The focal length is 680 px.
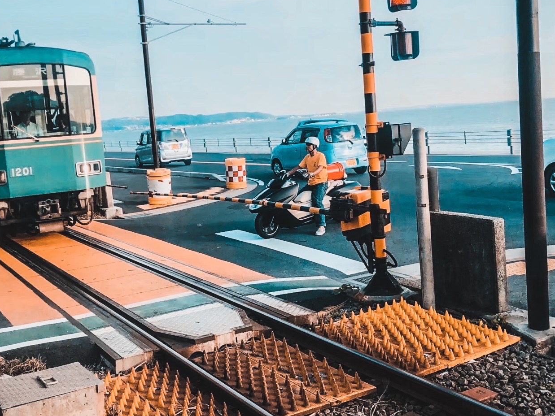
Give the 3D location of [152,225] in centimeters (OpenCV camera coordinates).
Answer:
(-251, 35, 1356)

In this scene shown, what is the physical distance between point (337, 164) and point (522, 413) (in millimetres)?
8043

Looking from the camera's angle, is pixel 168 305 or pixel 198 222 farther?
pixel 198 222

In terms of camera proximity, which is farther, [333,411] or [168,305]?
[168,305]

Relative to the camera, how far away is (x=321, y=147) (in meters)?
18.6

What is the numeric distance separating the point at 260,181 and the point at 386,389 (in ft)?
53.4

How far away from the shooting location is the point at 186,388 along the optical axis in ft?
16.7

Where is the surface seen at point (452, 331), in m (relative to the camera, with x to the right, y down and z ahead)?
(1.52, 1.07, 5.97)

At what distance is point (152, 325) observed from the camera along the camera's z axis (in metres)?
6.58

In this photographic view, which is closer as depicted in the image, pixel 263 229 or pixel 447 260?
pixel 447 260

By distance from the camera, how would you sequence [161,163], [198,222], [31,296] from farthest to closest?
[161,163] > [198,222] > [31,296]

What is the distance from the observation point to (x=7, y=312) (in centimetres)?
755

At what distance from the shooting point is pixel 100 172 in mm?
12811

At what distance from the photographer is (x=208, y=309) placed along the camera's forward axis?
7.03 meters

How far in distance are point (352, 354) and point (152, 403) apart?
1.64 meters

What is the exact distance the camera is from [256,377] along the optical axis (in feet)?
17.3

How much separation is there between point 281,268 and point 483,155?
1886 cm

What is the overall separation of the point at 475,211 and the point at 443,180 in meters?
5.34

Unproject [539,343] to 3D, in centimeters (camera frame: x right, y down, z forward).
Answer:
(212, 110, 559)

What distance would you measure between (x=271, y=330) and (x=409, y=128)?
2.52m

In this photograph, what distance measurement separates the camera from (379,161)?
7.07 meters

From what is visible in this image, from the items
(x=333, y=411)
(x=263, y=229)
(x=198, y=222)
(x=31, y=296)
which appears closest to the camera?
(x=333, y=411)

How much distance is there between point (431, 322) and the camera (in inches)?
244
